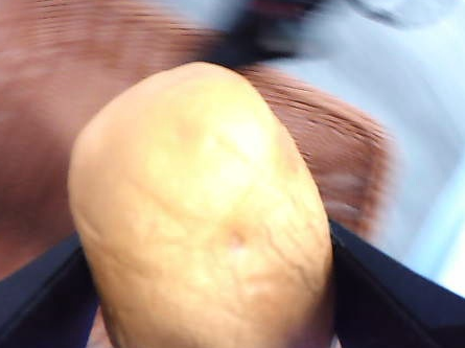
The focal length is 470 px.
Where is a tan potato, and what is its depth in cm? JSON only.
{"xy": [202, 225], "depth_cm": 8.9}
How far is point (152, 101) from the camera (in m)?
0.098
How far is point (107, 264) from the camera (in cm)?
9.3
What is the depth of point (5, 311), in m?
0.083
